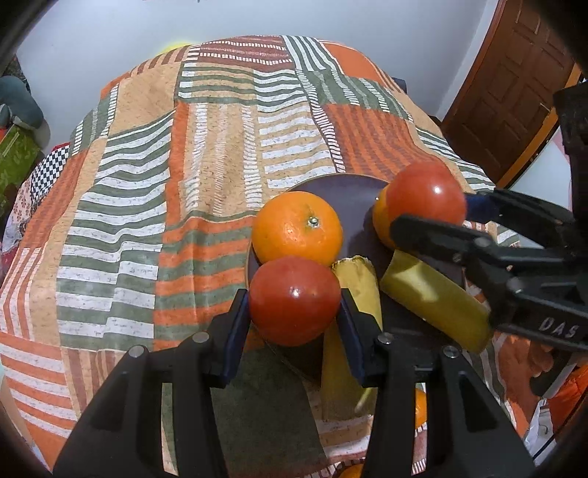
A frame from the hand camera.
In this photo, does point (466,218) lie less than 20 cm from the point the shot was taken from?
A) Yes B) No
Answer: A
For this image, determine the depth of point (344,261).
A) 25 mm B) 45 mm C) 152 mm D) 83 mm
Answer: C
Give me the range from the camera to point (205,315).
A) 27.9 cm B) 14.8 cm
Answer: B
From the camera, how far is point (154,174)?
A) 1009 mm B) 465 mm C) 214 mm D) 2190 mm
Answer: C
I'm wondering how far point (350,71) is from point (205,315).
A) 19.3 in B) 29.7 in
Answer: A
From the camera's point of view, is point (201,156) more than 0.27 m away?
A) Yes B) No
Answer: B
